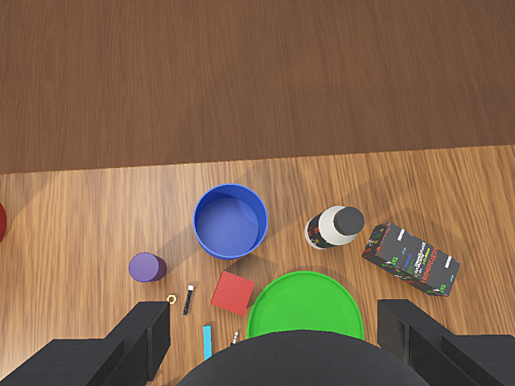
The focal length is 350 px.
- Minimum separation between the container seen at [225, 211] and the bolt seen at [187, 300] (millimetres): 41
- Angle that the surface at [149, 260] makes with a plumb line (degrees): 90
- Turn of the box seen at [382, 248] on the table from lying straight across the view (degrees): 29
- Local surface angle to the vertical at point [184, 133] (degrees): 90
